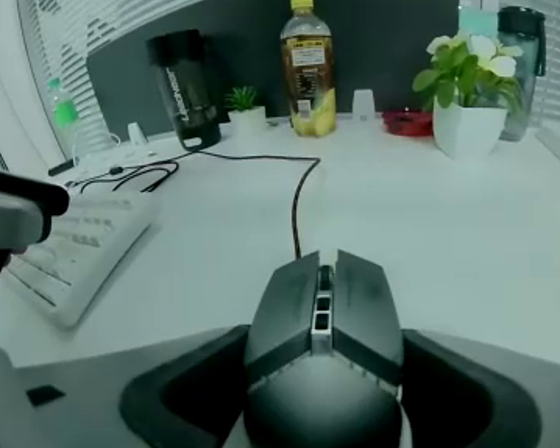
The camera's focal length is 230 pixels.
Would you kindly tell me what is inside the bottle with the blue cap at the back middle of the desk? The bottle at the back middle has a yellow cap, not a blue one, and seems to hold a dark drink.
In terms of depth, which comes first from the camera: pixel (496, 71) or the computer mouse at (323, 317)? the computer mouse at (323, 317)
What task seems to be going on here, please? Handling a computer mouse
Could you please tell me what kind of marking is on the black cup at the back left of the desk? Light-coloured lettering
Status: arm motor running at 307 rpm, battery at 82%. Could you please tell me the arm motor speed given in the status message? 307 rpm
In terms of distance to the camera, which is greater: pixel (247, 239) or pixel (407, 255)? pixel (247, 239)
